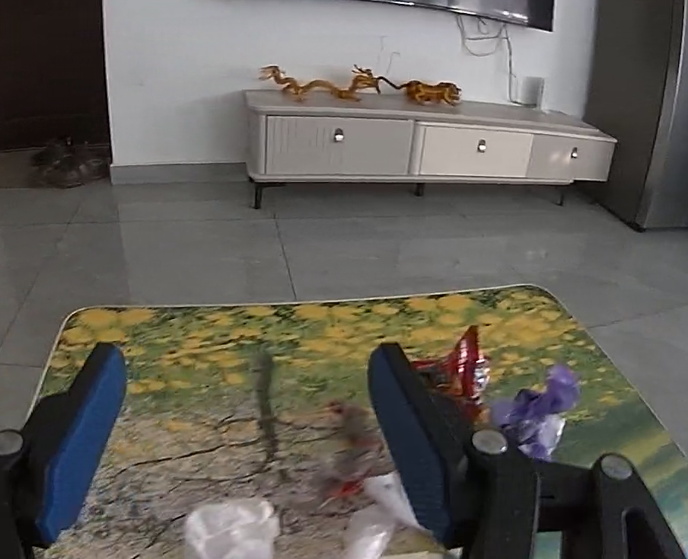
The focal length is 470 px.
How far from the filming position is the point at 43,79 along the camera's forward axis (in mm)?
1942

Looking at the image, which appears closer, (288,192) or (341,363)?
(341,363)

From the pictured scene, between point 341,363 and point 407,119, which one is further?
point 407,119

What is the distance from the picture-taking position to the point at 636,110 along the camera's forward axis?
1872 mm

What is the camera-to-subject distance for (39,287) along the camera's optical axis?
1174mm

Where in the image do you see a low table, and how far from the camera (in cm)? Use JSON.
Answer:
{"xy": [179, 346], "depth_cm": 43.1}

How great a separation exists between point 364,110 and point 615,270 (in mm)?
1183

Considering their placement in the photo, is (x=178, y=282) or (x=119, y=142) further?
(x=119, y=142)

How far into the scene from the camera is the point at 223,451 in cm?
33.9

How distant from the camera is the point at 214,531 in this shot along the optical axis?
0.833ft

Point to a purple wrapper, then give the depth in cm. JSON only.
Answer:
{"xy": [540, 407], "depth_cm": 34.9}

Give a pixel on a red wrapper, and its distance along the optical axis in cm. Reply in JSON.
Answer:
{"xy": [460, 369], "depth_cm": 38.8}

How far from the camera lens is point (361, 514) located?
0.280m

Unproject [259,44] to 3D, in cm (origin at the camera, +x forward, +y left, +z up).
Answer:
(166.9, 31.0, 92.9)

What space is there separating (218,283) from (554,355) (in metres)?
1.035

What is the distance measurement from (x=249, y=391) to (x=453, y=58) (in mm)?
1958

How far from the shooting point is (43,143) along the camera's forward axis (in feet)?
6.961

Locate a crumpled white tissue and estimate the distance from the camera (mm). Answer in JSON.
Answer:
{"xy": [230, 541], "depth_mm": 253}

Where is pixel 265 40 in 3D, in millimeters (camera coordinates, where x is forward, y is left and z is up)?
(1664, 285, 942)

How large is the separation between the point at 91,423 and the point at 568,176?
2.348m

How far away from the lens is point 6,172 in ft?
6.055
